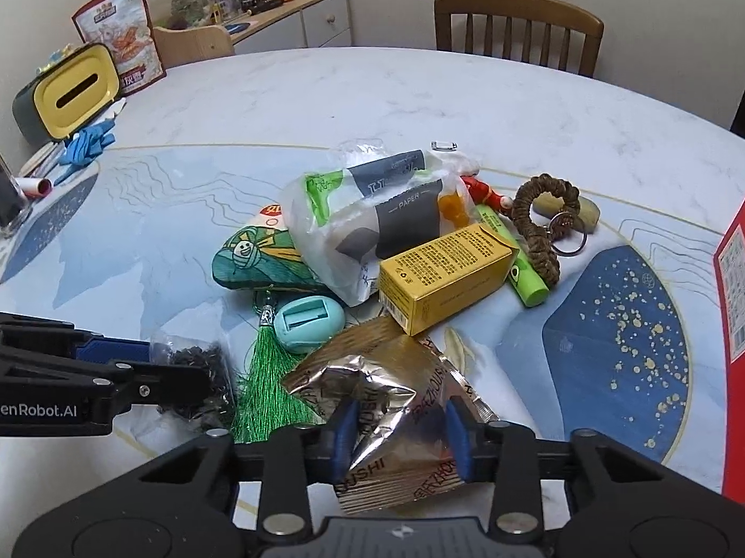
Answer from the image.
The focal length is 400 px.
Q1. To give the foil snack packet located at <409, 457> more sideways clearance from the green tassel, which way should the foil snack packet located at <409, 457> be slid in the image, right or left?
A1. right

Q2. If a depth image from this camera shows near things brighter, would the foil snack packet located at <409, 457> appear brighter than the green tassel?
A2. yes

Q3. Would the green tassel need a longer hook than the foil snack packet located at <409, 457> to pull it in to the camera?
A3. yes

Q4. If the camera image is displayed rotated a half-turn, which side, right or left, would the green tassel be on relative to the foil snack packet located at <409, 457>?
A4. right

